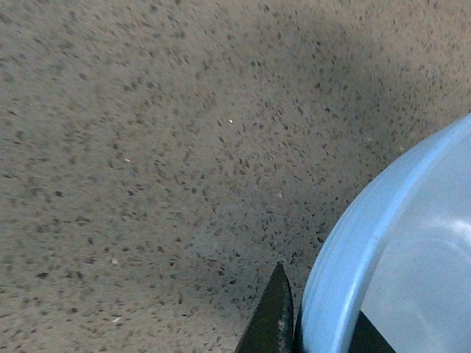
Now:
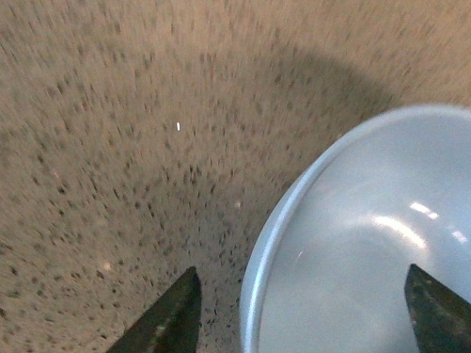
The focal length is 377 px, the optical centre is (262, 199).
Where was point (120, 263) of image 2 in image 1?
[178, 240]
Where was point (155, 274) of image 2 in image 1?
[207, 251]
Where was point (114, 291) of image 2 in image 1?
[169, 265]
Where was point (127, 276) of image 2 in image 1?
[180, 253]
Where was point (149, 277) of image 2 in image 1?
[201, 254]
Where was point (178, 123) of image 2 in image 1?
[230, 120]
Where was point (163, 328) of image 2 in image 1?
on the gripper
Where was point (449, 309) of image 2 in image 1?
on the gripper
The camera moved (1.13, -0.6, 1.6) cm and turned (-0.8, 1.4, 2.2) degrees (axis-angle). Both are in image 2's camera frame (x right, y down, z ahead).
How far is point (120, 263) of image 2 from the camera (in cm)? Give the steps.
Match in image 1: (178, 240)
Lens distortion: small
With the camera's turn undone = (178, 240) rotated by (0.8, -1.4, -2.2) degrees = (170, 238)
Disparity in x = 170 - 120 = 50 px
Pixels from centre = 170 - 262 = -92 px
Depth = (focal length · move right - pixels from centre · move ahead) / disparity = (377 · 1.13 - (-92) · 1.6) / 50 = (426.01 - (-147.2)) / 50 = 573.21 / 50 = 11.5 cm
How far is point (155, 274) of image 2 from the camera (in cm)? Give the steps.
Match in image 1: (207, 251)
Lens distortion: small
With the camera's turn undone = (207, 251) rotated by (0.8, -1.4, -2.2) degrees = (200, 248)
Disparity in x = 200 - 155 = 45 px
Pixels from centre = 200 - 262 = -62 px
Depth = (focal length · move right - pixels from centre · move ahead) / disparity = (377 · 1.13 - (-62) · 1.6) / 45 = (426.01 - (-99.2)) / 45 = 525.21 / 45 = 11.7 cm
